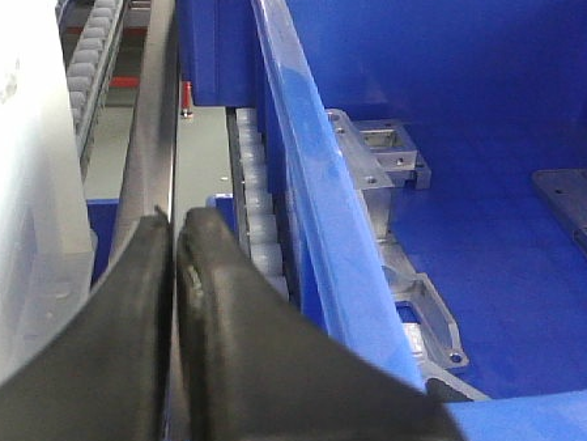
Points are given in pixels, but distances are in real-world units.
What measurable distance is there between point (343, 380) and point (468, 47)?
0.519m

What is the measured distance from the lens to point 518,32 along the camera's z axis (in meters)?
0.539

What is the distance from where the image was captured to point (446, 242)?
17.63 inches

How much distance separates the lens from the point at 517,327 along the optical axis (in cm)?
38.6

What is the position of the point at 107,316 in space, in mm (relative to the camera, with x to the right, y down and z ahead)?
(-24, 12, 85)

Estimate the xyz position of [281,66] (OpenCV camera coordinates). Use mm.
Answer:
(-6, -71, 294)

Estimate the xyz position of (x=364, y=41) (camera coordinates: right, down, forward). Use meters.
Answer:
(0.057, -0.147, 0.524)

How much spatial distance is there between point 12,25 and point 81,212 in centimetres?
15.4

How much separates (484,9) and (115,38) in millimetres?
444

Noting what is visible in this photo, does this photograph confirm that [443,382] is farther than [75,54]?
No

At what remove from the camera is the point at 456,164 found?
533mm

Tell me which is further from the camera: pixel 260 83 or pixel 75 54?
pixel 75 54

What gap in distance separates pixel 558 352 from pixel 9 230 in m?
0.294

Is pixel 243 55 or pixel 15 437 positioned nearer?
pixel 15 437

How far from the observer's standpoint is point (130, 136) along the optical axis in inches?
20.26

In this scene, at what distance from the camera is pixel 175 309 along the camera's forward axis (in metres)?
0.112

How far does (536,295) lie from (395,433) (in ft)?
1.253

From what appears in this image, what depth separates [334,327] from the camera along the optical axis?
17.5 centimetres

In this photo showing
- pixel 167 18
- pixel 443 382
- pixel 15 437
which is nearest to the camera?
pixel 15 437

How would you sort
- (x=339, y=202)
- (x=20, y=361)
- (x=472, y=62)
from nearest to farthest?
(x=339, y=202) < (x=20, y=361) < (x=472, y=62)

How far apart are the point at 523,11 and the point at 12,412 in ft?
1.802

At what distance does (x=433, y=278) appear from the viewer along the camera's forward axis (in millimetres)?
418

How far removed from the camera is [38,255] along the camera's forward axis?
352 millimetres
